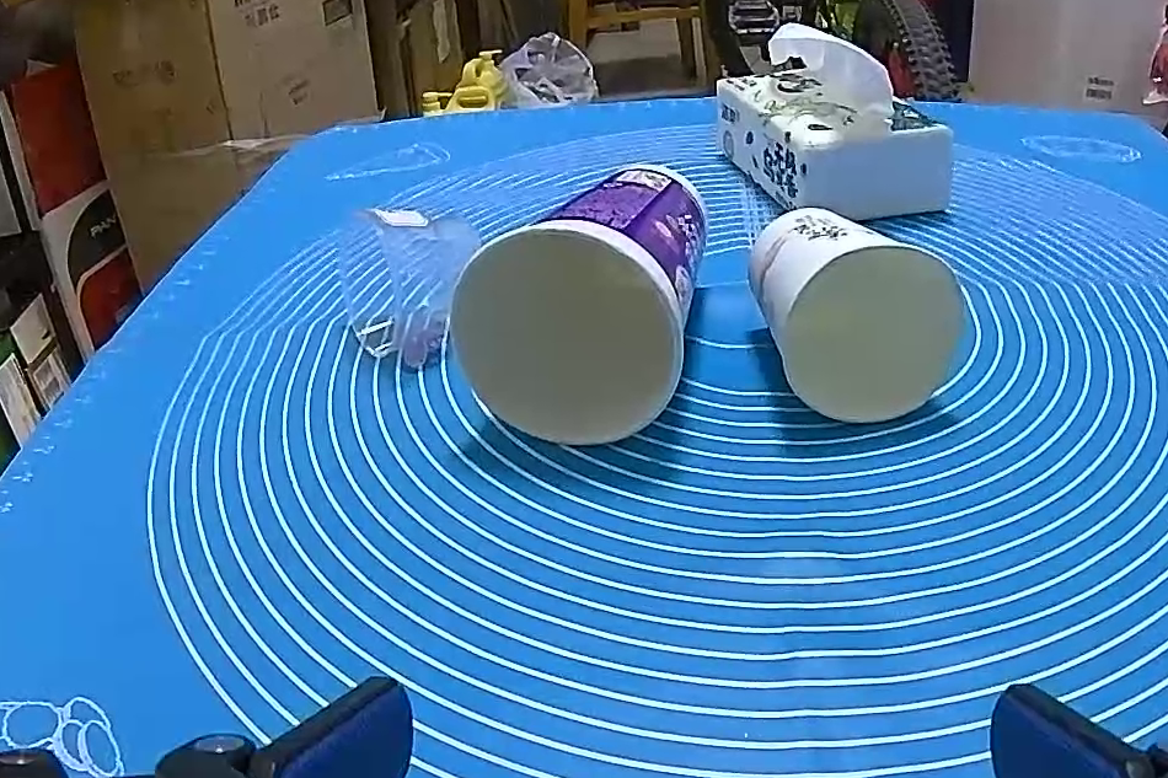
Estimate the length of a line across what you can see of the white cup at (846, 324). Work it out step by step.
True span ~ 6.6 cm
Endpoints: (812, 409), (883, 235)
Apparent span = sqrt((883 - 812)**2 + (409 - 235)**2) = 188 px
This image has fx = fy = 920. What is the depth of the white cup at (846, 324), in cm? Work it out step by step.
Distance = focal length * true span / apparent span = 920 * 6.6 / 188 = 32.3 cm
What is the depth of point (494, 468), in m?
0.32
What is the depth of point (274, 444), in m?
0.33
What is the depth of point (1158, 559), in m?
0.27
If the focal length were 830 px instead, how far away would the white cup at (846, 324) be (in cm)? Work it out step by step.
Distance = focal length * true span / apparent span = 830 * 6.6 / 188 = 29.1 cm
